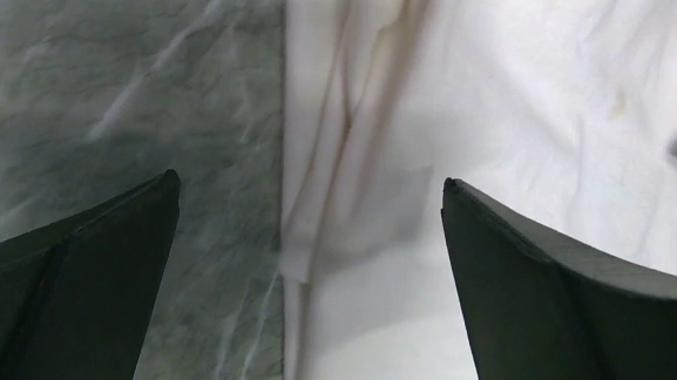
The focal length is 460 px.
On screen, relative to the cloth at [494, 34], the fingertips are lower.
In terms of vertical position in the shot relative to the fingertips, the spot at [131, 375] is further down.
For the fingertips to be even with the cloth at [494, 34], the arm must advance 5.9 centimeters.
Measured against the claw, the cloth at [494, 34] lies right.
